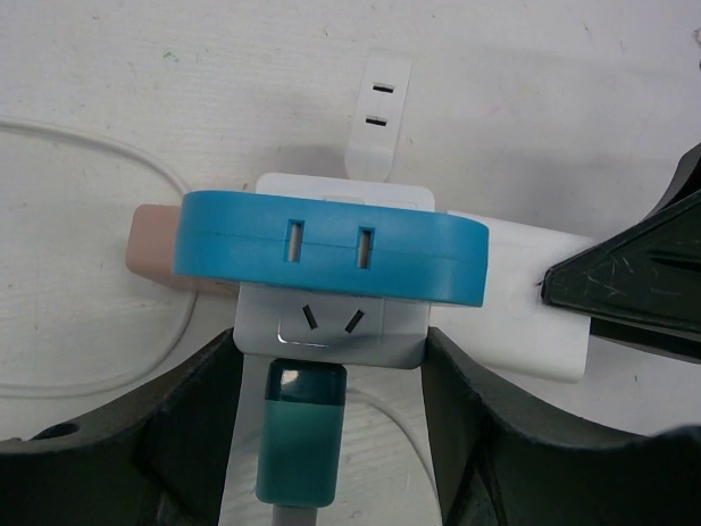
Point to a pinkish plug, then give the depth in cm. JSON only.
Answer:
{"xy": [152, 245], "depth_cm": 16.7}

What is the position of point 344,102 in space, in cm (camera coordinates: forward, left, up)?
(24.3, 0.3, 8.8)

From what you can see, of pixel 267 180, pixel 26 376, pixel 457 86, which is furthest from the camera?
pixel 457 86

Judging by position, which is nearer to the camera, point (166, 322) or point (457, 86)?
point (166, 322)

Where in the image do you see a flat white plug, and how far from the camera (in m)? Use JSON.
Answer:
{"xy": [380, 116], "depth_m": 0.155}

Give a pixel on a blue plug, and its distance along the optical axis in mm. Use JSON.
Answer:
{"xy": [330, 245], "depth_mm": 96}

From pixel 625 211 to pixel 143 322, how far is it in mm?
329

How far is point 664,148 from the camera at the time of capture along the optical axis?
0.362 metres

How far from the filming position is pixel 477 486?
0.271 ft

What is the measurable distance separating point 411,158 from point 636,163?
211 mm

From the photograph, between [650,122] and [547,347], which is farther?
[650,122]

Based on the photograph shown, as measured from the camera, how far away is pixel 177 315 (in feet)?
0.617

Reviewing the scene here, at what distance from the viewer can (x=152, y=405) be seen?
8.9 centimetres

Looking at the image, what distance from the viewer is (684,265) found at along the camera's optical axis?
5.54 inches

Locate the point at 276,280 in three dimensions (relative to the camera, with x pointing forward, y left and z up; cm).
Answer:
(9.4, 1.6, -0.4)

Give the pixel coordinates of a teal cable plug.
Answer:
[300, 434]

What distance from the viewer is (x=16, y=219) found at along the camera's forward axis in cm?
17.1

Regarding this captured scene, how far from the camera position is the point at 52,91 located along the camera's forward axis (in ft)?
0.607

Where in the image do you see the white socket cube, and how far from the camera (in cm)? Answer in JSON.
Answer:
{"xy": [330, 324], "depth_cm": 13.3}

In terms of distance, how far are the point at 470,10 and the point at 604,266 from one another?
0.230 meters

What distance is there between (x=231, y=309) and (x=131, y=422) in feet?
0.385

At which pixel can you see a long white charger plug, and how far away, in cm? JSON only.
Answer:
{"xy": [522, 298], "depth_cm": 15.4}

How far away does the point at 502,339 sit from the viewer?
15.3 cm
